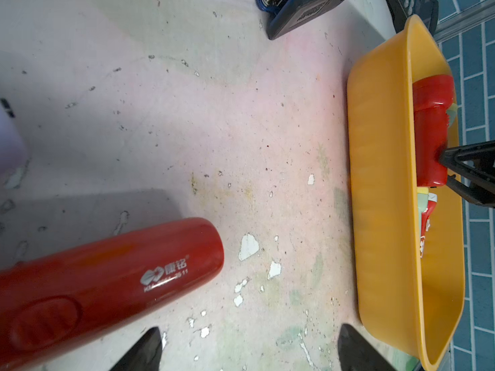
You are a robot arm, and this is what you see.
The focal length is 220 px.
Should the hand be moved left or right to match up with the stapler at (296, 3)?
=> For alignment with the stapler at (296, 3), the direction of travel is right.
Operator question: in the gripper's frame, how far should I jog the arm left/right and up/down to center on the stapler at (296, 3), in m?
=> The in-plane displacement from the gripper axis to the stapler at (296, 3) amounts to 0.035 m to the right and 0.135 m up.
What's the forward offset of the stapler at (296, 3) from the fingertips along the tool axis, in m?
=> The forward distance from the fingertips along the gripper's pointing direction to the stapler at (296, 3) is 0.150 m.
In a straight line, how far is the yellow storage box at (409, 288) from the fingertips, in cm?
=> The Euclidean distance from the gripper fingertips to the yellow storage box at (409, 288) is 20.0 cm.
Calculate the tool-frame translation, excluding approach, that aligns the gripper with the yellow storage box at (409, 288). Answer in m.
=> The alignment correction needed for the yellow storage box at (409, 288) in the end effector's frame is 0.156 m to the right and 0.082 m down.
